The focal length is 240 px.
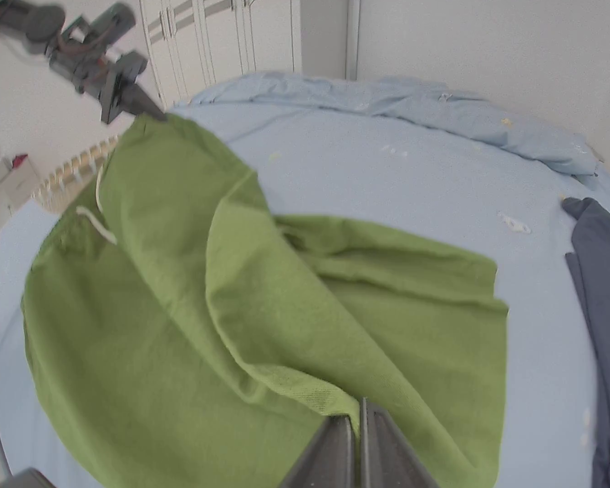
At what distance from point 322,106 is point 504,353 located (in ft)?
2.32

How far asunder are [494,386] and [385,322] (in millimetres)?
91

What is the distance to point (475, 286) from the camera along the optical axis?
0.16 meters

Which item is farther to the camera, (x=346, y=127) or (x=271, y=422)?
(x=346, y=127)

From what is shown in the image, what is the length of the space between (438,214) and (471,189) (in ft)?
0.34

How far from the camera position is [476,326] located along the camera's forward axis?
13.9cm

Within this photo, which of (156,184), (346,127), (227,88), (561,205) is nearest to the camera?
(156,184)

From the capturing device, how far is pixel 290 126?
511 millimetres

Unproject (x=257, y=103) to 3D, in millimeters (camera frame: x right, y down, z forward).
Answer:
(-172, -477, 766)

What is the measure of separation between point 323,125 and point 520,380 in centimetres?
55.1

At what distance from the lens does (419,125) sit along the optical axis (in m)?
0.52

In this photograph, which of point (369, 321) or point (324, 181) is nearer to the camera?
point (369, 321)

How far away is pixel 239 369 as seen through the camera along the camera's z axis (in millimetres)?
123

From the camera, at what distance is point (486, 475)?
0.07 m

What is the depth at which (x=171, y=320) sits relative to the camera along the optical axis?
0.17 meters

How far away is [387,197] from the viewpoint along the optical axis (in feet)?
0.91

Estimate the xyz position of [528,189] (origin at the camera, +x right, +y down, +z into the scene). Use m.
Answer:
(0.374, -0.114, 0.295)

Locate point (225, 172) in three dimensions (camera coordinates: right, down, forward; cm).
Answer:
(-8.6, -7.6, 25.1)

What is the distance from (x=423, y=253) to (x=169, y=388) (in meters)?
0.22

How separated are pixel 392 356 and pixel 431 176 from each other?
28.5 cm

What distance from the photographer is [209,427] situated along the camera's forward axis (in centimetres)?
11.1

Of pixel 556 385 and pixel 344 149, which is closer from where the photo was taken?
pixel 556 385

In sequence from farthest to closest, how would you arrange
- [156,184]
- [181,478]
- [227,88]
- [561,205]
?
1. [227,88]
2. [561,205]
3. [156,184]
4. [181,478]
